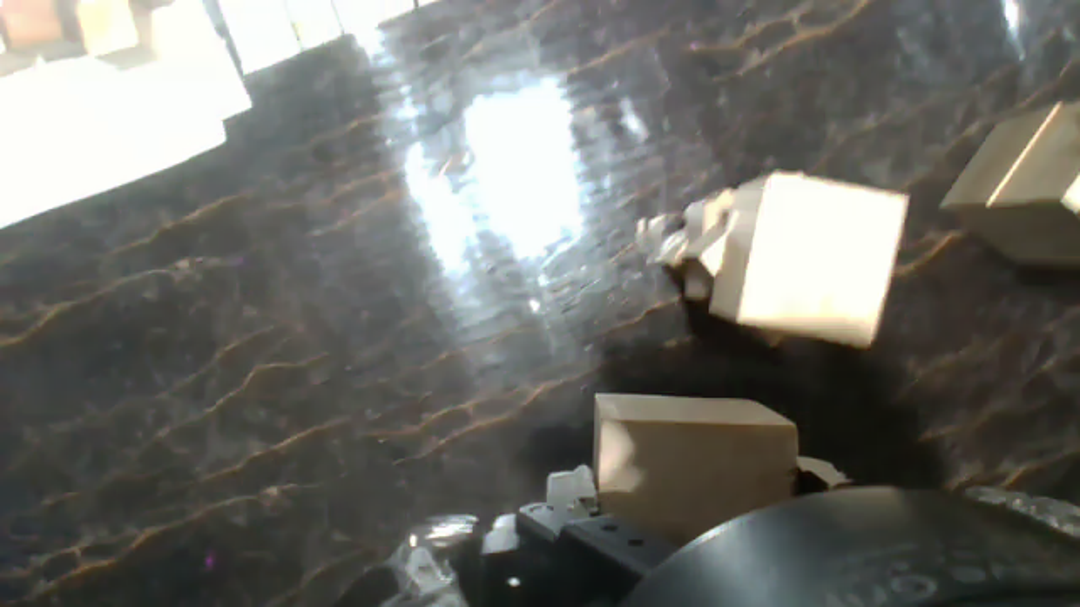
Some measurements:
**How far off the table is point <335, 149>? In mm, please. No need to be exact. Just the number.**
0

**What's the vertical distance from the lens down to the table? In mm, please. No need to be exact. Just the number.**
468

